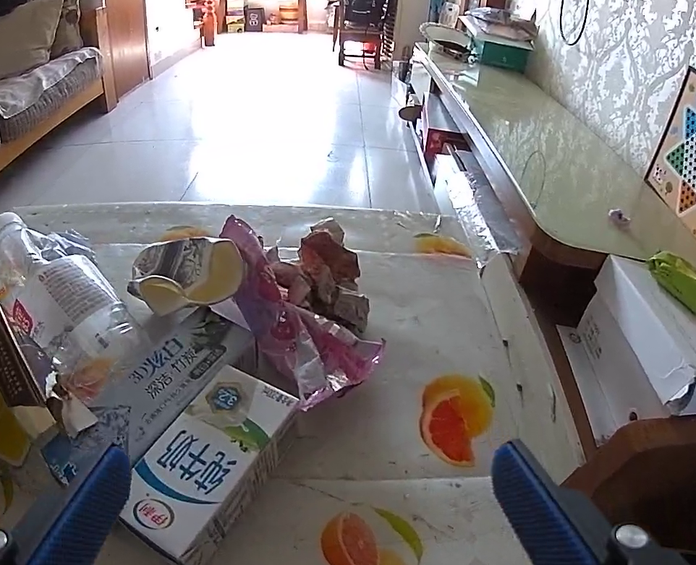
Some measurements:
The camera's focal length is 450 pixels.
Operator: Along the viewing direction, how far away is the white milk carton located at (208, 466)?
A. 122 mm B. 193 mm
Robot: B
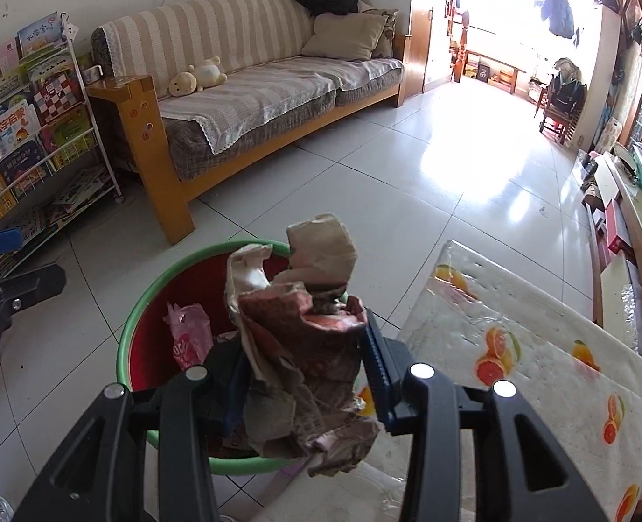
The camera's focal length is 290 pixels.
Operator: Along the viewing direction, how far away is the desk located at (520, 340)?
A. 269 mm B. 529 mm
Robot: A
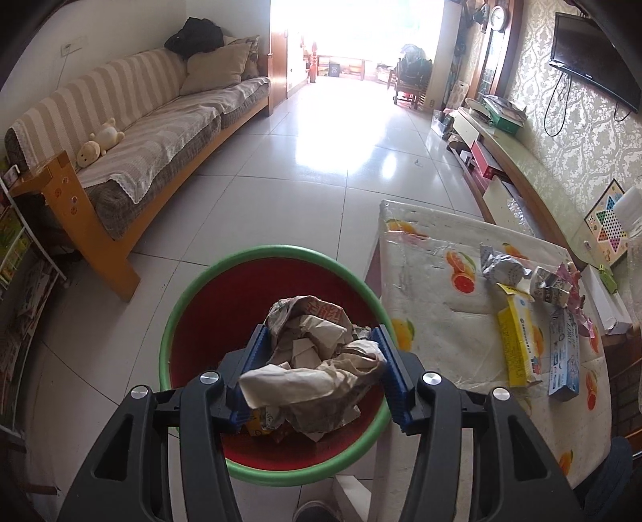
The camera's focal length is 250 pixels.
Operator: Along the viewing direction, how far away is the sofa located at (161, 132)?
A. 427 mm B. 1203 mm C. 717 mm D. 255 mm
Robot: C
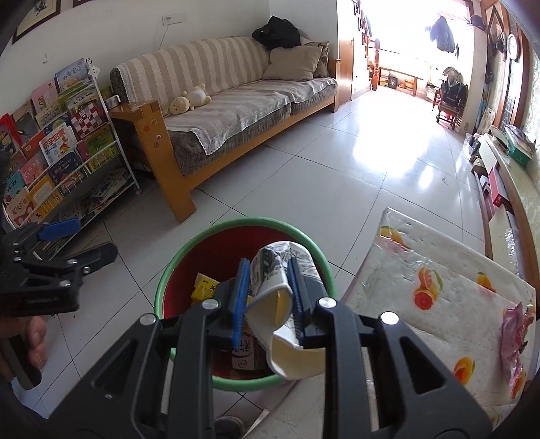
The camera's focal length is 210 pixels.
Operator: Along the viewing direction, how far away is the squashed white paper cup located at (279, 297)?
A. 89 mm B. 194 mm
Robot: A
